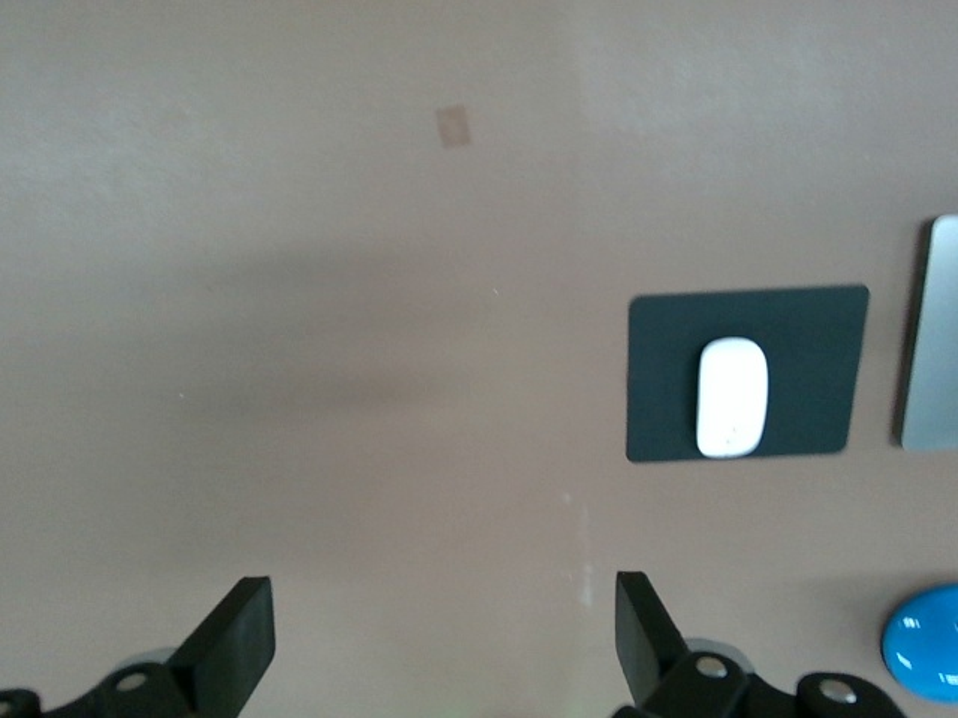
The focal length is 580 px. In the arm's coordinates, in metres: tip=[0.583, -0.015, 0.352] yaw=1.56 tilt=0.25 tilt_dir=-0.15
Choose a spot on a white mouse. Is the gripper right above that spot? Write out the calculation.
White mouse: at (734, 367)
Going straight down, the gripper lands at: (484, 300)
Offset right in the picture: about 0.220 m
Offset up in the picture: about -0.063 m
Picture right, in the arm's axes = (cos(yaw), sin(yaw)) = (cos(1.56), sin(1.56)) = (0.011, 1.000)
Picture up, in the arm's axes = (-sin(yaw), cos(yaw)) = (-1.000, 0.011)
Move = offset right * picture right + offset up * picture up = 0.220 * (0.011, 1.000) + (-0.063) * (-1.000, 0.011) = (0.065, 0.219) m
Goal = tip + move = (0.583, -0.015) + (0.065, 0.219) = (0.648, 0.204) m
Distance to move = sqrt(0.065^2 + 0.219^2) = 0.228 m
Lined up (within 0.02 m)? 0.228 >= 0.02, so no
